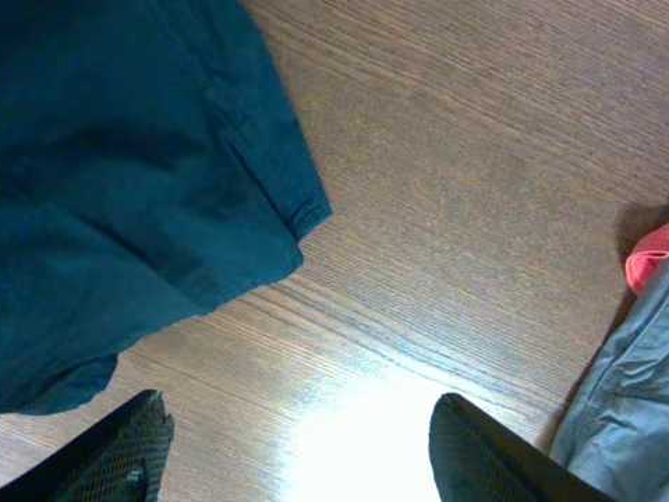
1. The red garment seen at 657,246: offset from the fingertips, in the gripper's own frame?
Right: 24 cm; down: 5 cm; forward: 20 cm
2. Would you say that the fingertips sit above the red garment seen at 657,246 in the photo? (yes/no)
No
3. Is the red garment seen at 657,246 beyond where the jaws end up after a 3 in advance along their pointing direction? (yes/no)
Yes
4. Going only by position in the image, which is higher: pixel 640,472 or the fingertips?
The fingertips
